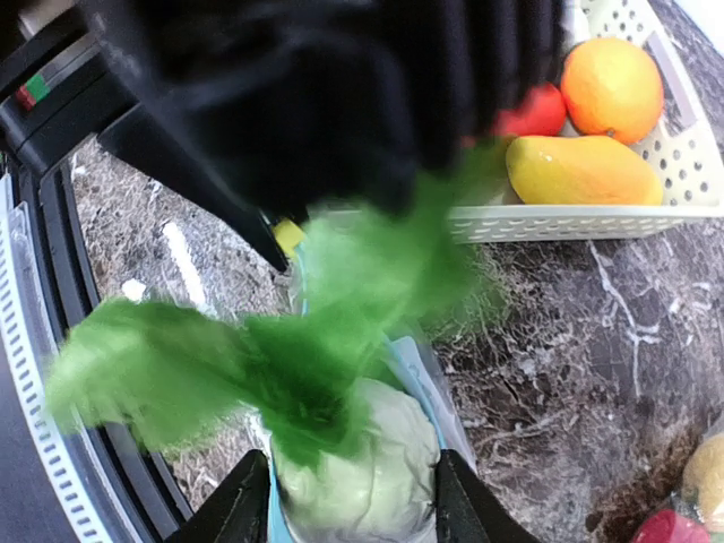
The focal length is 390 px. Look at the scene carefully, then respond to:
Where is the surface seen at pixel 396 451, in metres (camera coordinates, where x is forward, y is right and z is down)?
(0.084, 0.011, 0.042)

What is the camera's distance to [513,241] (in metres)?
0.240

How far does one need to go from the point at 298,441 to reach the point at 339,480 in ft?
0.044

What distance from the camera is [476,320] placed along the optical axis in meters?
0.232

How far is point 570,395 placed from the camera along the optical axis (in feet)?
0.718

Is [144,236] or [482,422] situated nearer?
[482,422]

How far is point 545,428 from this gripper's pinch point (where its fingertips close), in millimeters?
182

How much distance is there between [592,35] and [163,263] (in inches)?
15.51

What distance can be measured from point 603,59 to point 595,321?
6.84 inches

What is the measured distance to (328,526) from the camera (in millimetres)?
79

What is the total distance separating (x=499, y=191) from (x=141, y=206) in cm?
25.7

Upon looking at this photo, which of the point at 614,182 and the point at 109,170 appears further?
the point at 109,170

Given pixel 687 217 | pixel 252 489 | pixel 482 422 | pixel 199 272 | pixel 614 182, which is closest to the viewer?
pixel 252 489

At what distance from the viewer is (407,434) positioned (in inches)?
3.46

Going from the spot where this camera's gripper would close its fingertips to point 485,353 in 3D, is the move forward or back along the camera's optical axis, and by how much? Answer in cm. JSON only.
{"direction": "forward", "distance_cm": 13.5}

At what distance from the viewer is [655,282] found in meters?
0.228

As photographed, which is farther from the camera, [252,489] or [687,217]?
[687,217]

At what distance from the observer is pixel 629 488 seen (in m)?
0.201

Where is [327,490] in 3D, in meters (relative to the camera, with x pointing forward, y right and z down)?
(0.080, -0.005, 0.050)

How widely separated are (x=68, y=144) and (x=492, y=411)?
0.244 metres

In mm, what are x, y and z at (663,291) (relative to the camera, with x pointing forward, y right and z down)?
(226, 235, 14)

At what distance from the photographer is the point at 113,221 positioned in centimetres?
26.0

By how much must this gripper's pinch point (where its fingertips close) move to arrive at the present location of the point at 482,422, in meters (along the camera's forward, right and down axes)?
(0.127, 0.081, 0.042)

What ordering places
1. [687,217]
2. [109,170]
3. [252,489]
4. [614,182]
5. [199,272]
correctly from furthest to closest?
1. [109,170]
2. [199,272]
3. [614,182]
4. [687,217]
5. [252,489]

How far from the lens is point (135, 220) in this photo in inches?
10.19

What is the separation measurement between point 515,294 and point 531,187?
0.233 ft

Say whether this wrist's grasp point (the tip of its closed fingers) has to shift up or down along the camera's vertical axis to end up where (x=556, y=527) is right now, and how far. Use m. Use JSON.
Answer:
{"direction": "down", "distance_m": 0.124}
